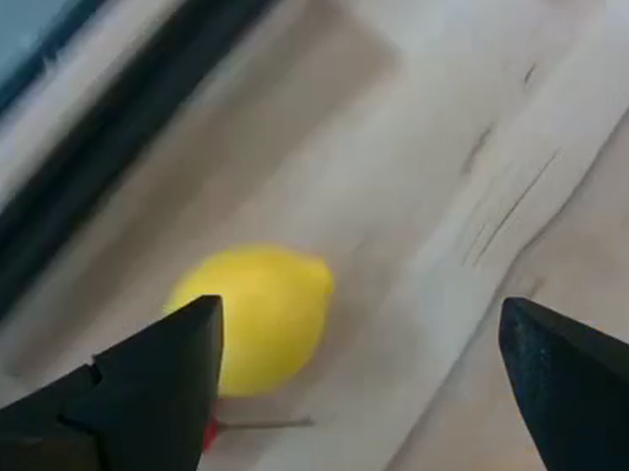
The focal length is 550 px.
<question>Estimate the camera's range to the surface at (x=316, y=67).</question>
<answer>19.8 centimetres.</answer>
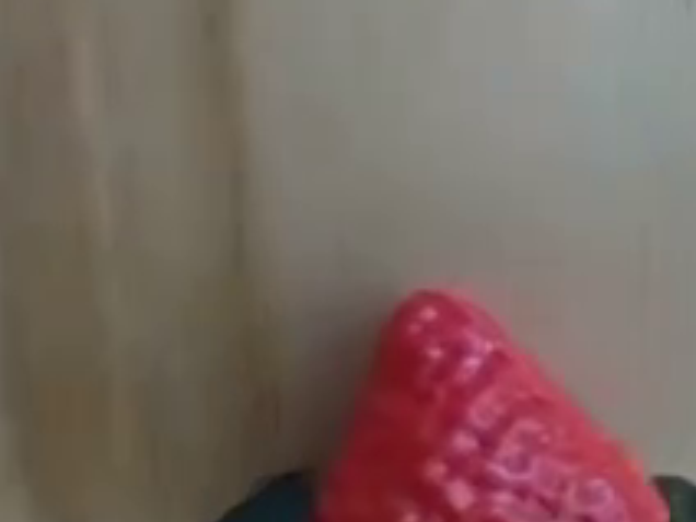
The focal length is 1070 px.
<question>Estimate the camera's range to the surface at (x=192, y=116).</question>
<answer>9.6 centimetres.</answer>
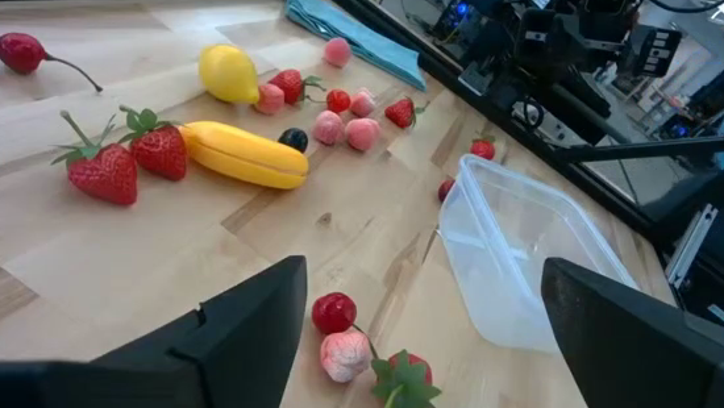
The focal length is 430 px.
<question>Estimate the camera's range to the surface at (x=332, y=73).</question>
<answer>66.3 centimetres.</answer>
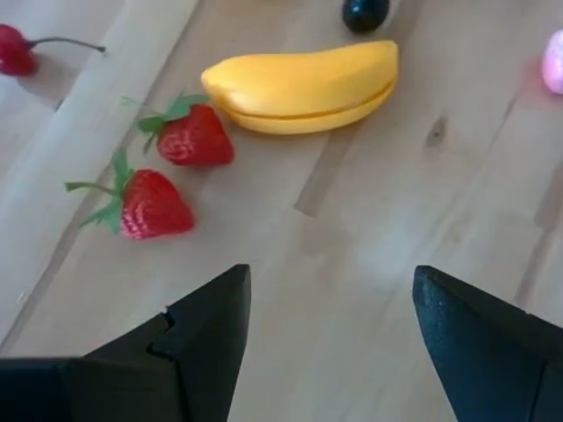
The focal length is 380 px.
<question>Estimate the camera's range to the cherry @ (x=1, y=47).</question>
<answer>18.7 centimetres.</answer>
